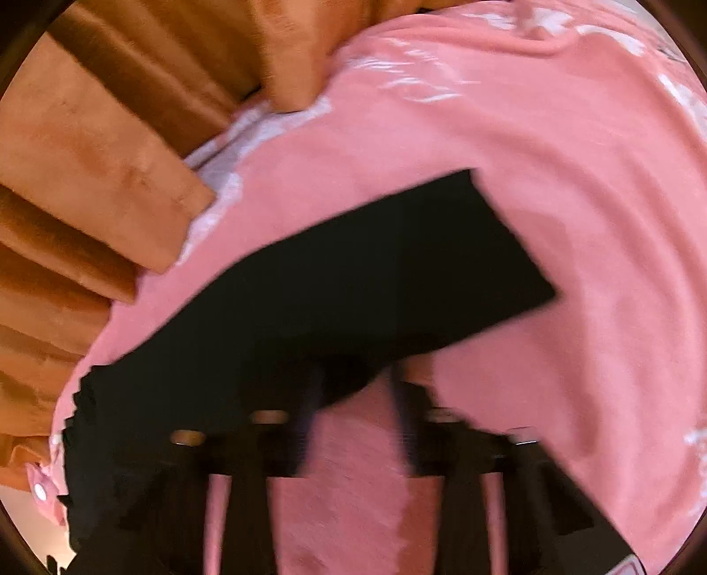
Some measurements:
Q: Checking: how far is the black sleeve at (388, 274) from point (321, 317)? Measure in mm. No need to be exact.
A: ~41 millimeters
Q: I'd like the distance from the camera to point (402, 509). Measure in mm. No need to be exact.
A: ~97 millimeters
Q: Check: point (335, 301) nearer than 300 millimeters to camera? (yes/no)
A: yes
